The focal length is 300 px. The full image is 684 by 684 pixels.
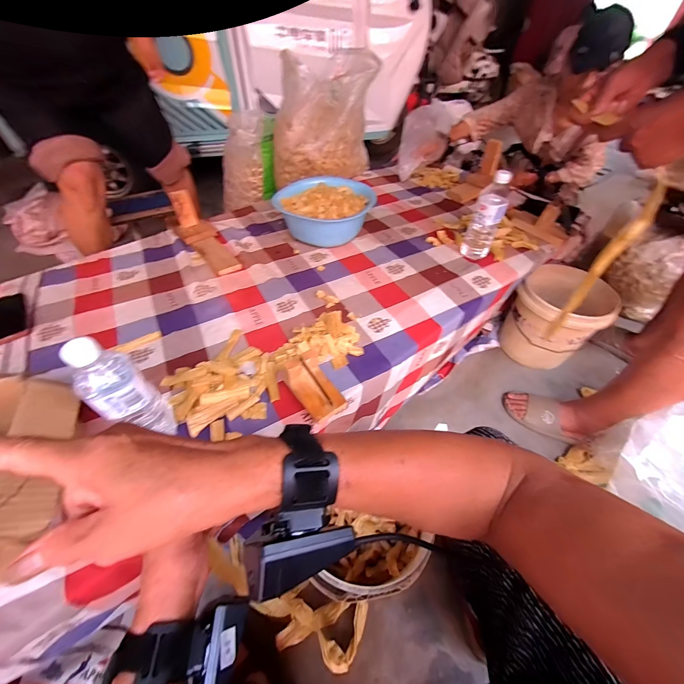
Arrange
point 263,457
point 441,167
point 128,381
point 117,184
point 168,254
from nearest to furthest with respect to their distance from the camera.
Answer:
point 263,457 → point 128,381 → point 168,254 → point 441,167 → point 117,184

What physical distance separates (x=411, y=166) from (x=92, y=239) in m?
1.135

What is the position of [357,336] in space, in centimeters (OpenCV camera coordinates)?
(3.3, -1.2, 62.5)

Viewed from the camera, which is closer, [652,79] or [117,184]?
[652,79]

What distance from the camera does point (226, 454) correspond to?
186 millimetres

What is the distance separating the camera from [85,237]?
1.013 m

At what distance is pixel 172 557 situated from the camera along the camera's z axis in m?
0.261

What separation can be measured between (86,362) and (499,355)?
1107 millimetres

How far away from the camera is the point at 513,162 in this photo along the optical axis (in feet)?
4.312

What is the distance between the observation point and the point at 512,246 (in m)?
0.844

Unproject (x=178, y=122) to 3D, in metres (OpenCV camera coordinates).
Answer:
(-0.788, -1.056, 1.469)

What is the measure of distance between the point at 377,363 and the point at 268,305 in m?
0.288

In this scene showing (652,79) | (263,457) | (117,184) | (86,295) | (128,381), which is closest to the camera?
(263,457)

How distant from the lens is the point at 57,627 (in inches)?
14.47

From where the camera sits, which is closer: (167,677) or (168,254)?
(167,677)

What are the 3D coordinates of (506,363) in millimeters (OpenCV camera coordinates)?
(565, 75, 1050)

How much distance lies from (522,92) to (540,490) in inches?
55.08

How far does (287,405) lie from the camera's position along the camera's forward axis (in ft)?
1.729

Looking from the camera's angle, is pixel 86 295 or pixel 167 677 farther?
pixel 86 295

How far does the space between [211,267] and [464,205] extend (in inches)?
32.63

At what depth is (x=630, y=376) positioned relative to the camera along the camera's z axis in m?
0.697

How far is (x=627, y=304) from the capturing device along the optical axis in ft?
3.831

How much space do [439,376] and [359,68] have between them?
3.282 ft
